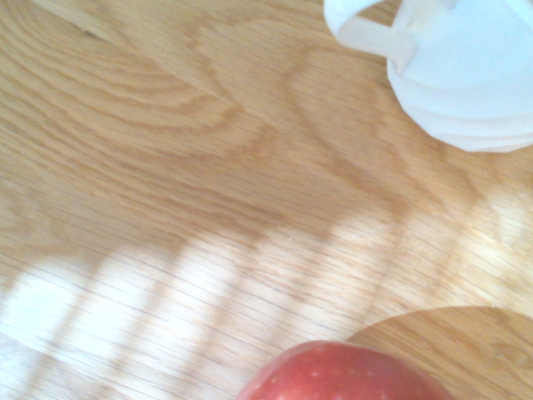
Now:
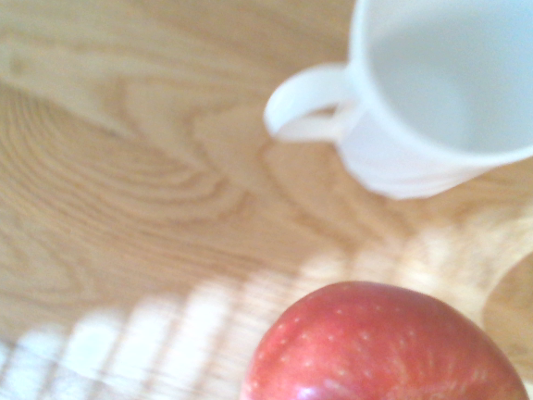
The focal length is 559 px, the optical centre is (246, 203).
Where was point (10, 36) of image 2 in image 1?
out of view
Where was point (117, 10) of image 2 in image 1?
out of view
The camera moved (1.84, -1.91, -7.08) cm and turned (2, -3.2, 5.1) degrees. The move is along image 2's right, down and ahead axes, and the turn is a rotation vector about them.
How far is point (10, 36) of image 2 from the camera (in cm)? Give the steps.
Match in image 1: out of view, so can't triangulate
Depth by eye ≈ 29.4 cm
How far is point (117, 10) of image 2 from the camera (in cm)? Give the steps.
Match in image 1: out of view, so can't triangulate
Depth by eye ≈ 29.6 cm
